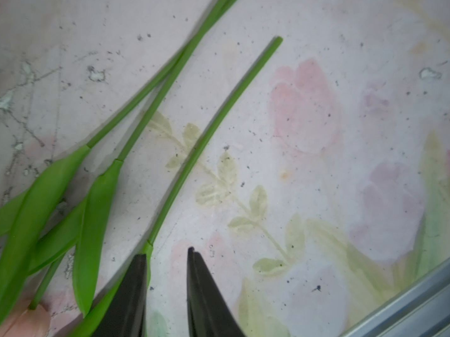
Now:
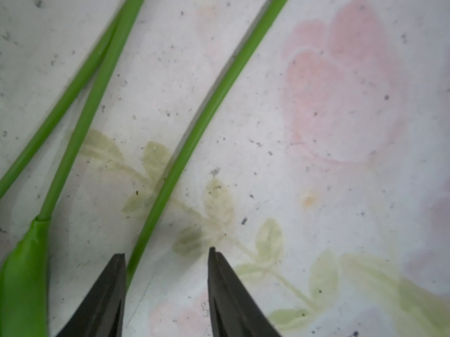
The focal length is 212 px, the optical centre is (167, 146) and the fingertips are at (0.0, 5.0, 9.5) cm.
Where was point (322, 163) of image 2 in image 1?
[292, 151]
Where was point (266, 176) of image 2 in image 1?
[257, 155]
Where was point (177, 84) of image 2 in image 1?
[209, 91]
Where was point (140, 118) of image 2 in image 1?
[185, 108]
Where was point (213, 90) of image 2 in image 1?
[229, 97]
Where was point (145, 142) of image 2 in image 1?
[186, 123]
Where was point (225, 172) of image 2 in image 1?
[233, 149]
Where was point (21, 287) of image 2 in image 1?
[98, 205]
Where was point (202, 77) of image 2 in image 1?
[223, 89]
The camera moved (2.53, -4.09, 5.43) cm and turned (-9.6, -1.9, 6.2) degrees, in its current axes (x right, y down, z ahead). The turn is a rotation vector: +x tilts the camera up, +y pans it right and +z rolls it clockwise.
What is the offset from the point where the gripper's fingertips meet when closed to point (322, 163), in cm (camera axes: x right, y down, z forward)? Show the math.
Same point in image 1: (292, 151)
Lens distortion: small
Without the rotation = (292, 151) rotated by (9.6, 1.9, -6.2) degrees = (302, 101)
Parallax in y = 101 - 163 = -62 px
Pixels from centre = 101 - 146 = -45 px
Depth = (focal length × move down - pixels from centre × move ahead) / parallax = (212 × (-4.09) - (-45) × 5.43) / (-62) = (-867.08 - (-244.35)) / (-62) = -622.73 / (-62) = 10.0 cm
Right of the camera = (x - centre x) × depth / focal length = (322 - 167) × 10.0 / 212 = 7.3 cm
Down from the camera = (y - centre y) × depth / focal length = (163 - 146) × 10.0 / 212 = 0.8 cm
Offset = (right, down, depth) - fingertips = (7.3, 0.8, 10.0) - (0.0, 5.0, 9.5) = (7.3, -4.2, 0.5) cm
Between the fingers? no
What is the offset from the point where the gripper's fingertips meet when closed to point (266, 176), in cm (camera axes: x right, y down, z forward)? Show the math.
Same point in image 1: (257, 155)
Lens distortion: small
Without the rotation = (257, 155) rotated by (9.6, 1.9, -6.2) degrees = (265, 109)
Parallax in y = 109 - 176 = -67 px
Pixels from centre = 109 - 146 = -37 px
Depth = (focal length × move down - pixels from centre × move ahead) / parallax = (212 × (-4.09) - (-37) × 5.43) / (-67) = (-867.08 - (-200.91)) / (-67) = -666.17 / (-67) = 9.9 cm
Right of the camera = (x - centre x) × depth / focal length = (266 - 167) × 9.9 / 212 = 4.6 cm
Down from the camera = (y - centre y) × depth / focal length = (176 - 146) × 9.9 / 212 = 1.4 cm
Offset = (right, down, depth) - fingertips = (4.6, 1.4, 9.9) - (0.0, 5.0, 9.5) = (4.6, -3.6, 0.4) cm
Between the fingers? no
